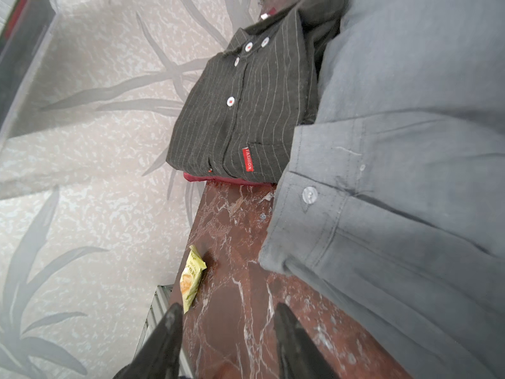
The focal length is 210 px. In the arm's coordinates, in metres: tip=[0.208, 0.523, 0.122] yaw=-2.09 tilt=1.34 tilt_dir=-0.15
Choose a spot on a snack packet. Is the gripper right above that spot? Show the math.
Snack packet: at (196, 265)
Where the gripper would land: (359, 329)
Gap right in the image ~ -0.204 m
Gap up in the image ~ 0.100 m
Image right, in the arm's axes = (cos(yaw), sin(yaw)) = (cos(-2.09), sin(-2.09)) = (-0.496, -0.868)
Image up, in the arm's axes = (-sin(yaw), cos(yaw)) = (0.868, -0.496)
Move = gap right * image right + gap up * image up = -0.204 * (-0.496, -0.868) + 0.100 * (0.868, -0.496) = (0.188, 0.127) m
New position = tip + move = (0.208, 0.523) + (0.188, 0.127) = (0.396, 0.650) m
Length of the move = sqrt(0.188**2 + 0.127**2) = 0.227 m
Lined up (within 0.02 m)? 0.227 >= 0.02, so no
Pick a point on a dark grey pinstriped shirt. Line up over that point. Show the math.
Dark grey pinstriped shirt: at (253, 96)
Where the gripper would land: (359, 329)
Gap right in the image ~ -0.001 m
Gap up in the image ~ 0.211 m
Image right, in the arm's axes = (cos(yaw), sin(yaw)) = (cos(-2.09), sin(-2.09)) = (-0.496, -0.868)
Image up, in the arm's axes = (-sin(yaw), cos(yaw)) = (0.868, -0.496)
Move = gap right * image right + gap up * image up = -0.001 * (-0.496, -0.868) + 0.211 * (0.868, -0.496) = (0.184, -0.104) m
New position = tip + move = (0.208, 0.523) + (0.184, -0.104) = (0.392, 0.419) m
Length of the move = sqrt(0.184**2 + (-0.104)**2) = 0.211 m
Lined up before moving (within 0.02 m)? 0.211 >= 0.02, so no
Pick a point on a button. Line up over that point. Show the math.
Button: at (310, 192)
Where the gripper would land: (359, 329)
Gap right in the image ~ 0.021 m (measured parallel to the ground, though from here the point appears left of the landing spot)
Gap up in the image ~ 0.074 m
Image right, in the arm's axes = (cos(yaw), sin(yaw)) = (cos(-2.09), sin(-2.09)) = (-0.496, -0.868)
Image up, in the arm's axes = (-sin(yaw), cos(yaw)) = (0.868, -0.496)
Move = gap right * image right + gap up * image up = 0.021 * (-0.496, -0.868) + 0.074 * (0.868, -0.496) = (0.054, -0.055) m
New position = tip + move = (0.208, 0.523) + (0.054, -0.055) = (0.262, 0.468) m
Length of the move = sqrt(0.054**2 + (-0.055)**2) = 0.077 m
Lined up before moving (within 0.02 m)? 0.077 >= 0.02, so no
